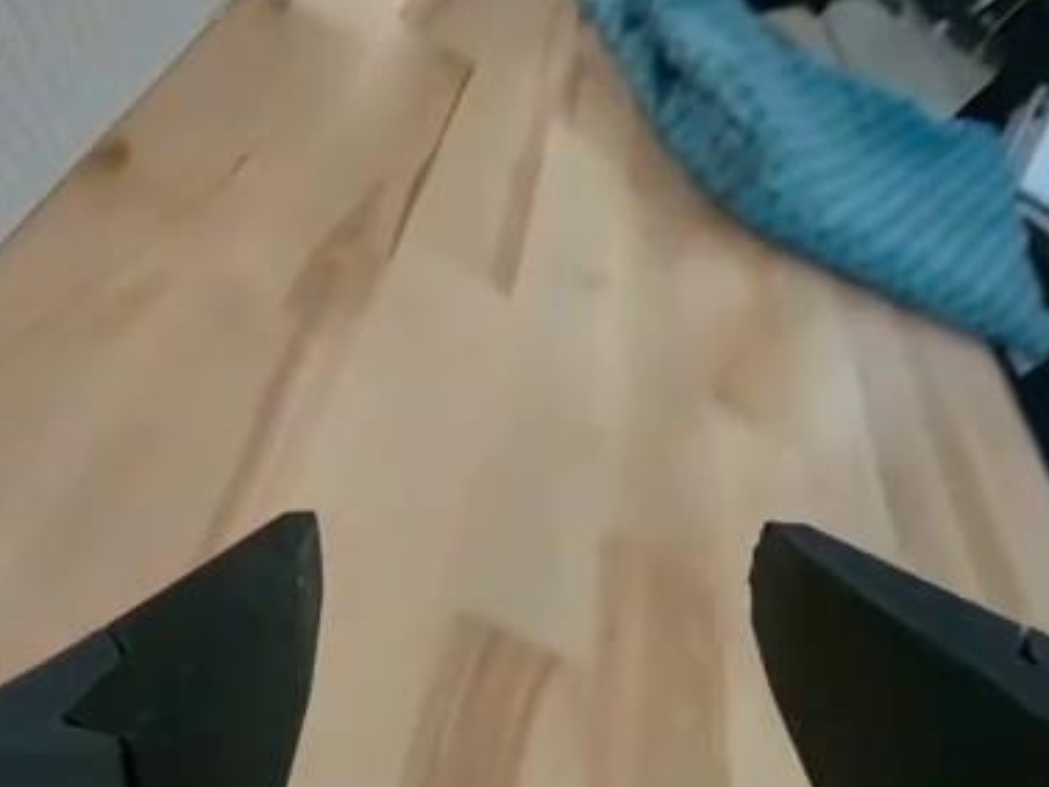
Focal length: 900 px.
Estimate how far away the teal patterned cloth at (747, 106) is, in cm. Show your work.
True size ≈ 28.4 cm
Endpoints: (586, 11), (1034, 276)
Size in pixels = √((1034 - 586)² + (276 - 11)²) = 521 px
Depth = focal length · true size / size in pixels = 900 · 28.4 / 521 = 49.1 cm
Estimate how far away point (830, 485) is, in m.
0.310
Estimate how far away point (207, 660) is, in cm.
7.0
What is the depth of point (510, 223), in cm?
30.4
